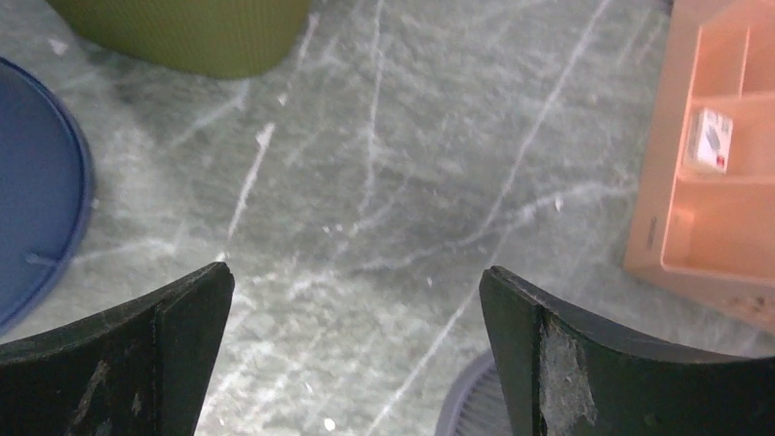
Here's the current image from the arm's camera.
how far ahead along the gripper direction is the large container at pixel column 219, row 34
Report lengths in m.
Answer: 0.206 meters
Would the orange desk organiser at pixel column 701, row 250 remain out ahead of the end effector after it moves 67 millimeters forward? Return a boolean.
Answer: true
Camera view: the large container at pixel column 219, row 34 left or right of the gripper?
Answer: left
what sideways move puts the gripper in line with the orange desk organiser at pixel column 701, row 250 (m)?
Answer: right by 0.300 meters
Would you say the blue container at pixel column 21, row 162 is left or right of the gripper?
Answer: left
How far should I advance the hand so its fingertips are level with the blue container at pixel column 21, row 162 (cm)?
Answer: 11.0 centimeters
